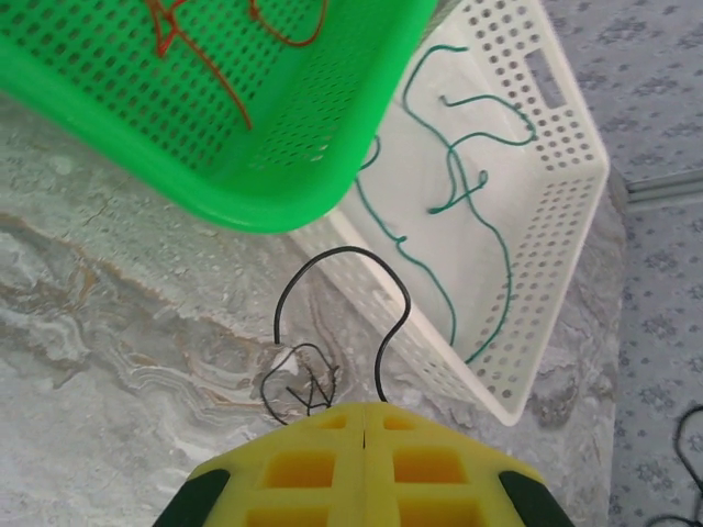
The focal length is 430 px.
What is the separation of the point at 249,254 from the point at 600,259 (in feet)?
1.863

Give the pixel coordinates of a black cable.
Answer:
(345,249)

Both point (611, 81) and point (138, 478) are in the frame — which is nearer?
point (138, 478)

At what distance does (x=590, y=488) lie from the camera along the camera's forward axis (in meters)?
0.580

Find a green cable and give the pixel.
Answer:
[461,186]

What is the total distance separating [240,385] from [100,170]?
15.3 centimetres

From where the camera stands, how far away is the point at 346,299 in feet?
1.114

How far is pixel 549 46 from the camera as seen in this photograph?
0.421 m

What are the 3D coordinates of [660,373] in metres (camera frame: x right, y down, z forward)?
(0.490, 0.177, 0.687)

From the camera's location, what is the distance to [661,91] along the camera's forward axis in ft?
1.865

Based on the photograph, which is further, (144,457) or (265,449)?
(144,457)

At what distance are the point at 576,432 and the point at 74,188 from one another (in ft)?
2.010

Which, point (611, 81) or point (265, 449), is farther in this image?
point (611, 81)

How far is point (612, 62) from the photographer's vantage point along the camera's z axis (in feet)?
1.772

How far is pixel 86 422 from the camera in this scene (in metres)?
0.225

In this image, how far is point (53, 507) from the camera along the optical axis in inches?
8.44

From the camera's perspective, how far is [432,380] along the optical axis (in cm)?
36.9

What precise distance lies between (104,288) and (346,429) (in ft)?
0.688

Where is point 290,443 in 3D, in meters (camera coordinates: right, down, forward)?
(-0.011, 0.030, 0.072)
